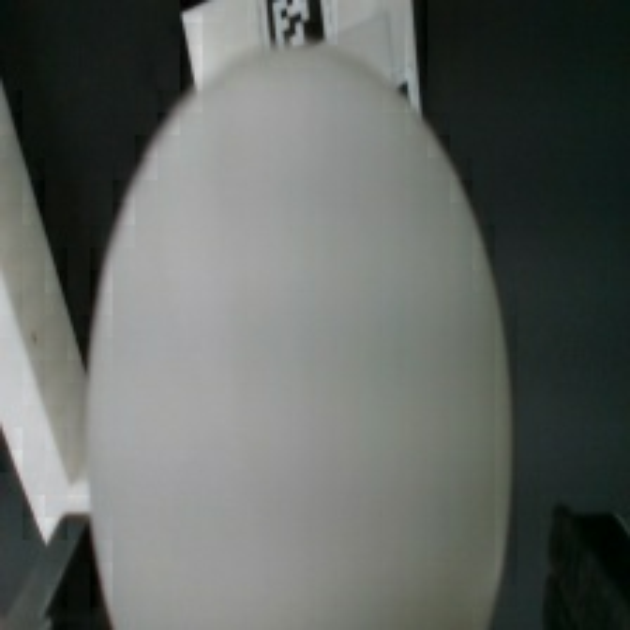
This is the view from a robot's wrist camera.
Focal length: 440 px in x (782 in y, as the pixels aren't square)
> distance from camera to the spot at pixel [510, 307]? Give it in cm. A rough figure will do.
Approximately 20 cm.
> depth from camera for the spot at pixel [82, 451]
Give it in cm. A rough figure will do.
Approximately 20 cm.
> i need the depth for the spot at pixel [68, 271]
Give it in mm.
Approximately 199 mm.
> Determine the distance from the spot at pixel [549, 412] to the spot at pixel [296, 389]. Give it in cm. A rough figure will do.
Approximately 19 cm.
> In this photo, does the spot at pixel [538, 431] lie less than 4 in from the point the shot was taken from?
No.
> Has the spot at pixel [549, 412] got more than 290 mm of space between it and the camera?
No.
